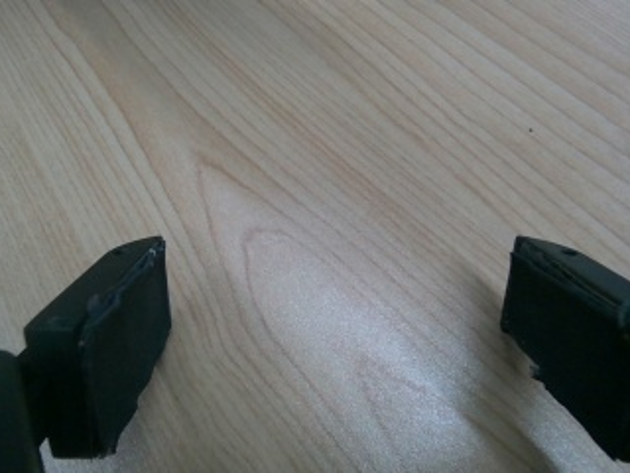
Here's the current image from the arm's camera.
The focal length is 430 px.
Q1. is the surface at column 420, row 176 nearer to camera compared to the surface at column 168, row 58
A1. Yes.

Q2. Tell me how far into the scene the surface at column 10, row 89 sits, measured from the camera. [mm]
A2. 138 millimetres.

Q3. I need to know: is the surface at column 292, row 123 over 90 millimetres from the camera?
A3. Yes.

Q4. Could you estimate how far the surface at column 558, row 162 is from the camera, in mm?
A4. 128 millimetres.

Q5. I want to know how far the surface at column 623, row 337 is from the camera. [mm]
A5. 64 millimetres.

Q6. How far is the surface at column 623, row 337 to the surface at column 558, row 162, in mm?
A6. 78 millimetres.

